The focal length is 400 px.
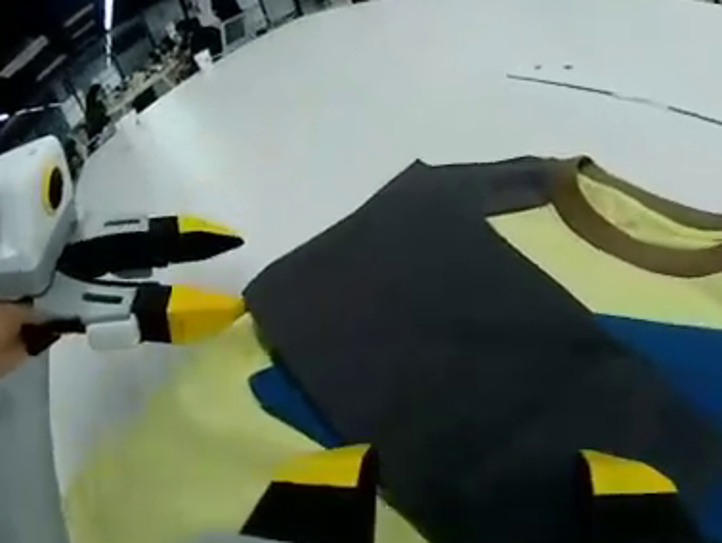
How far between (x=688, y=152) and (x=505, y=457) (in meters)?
0.242

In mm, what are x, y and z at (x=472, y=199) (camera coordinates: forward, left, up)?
(239, -68, 45)

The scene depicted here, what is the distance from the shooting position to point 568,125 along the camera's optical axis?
26.9 centimetres

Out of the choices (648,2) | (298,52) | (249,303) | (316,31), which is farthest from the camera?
(316,31)

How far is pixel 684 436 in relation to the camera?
4.04 inches

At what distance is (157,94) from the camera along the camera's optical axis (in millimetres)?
4199

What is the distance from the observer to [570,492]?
4.39 inches

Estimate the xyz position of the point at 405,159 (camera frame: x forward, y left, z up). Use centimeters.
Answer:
(31.5, -3.4, 9.0)

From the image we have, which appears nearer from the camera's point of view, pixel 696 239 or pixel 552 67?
pixel 696 239

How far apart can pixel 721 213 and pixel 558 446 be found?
0.568ft

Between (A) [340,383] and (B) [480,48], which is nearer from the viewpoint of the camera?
(A) [340,383]

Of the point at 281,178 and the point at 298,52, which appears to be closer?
the point at 281,178

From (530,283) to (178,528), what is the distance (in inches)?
8.82

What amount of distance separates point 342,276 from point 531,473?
14.1 centimetres

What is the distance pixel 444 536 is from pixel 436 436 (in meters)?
0.040

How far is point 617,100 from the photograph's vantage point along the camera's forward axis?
272 mm

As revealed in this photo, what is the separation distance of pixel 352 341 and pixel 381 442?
0.173ft

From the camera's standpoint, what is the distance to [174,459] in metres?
0.196

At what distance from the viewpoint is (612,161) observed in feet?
0.739

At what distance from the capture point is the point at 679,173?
19.5cm

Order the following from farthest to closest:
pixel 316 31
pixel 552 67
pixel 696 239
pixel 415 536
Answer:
1. pixel 316 31
2. pixel 552 67
3. pixel 696 239
4. pixel 415 536

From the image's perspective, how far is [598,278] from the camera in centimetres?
16.9

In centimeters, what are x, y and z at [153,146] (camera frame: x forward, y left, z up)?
(76.2, 46.3, 25.6)
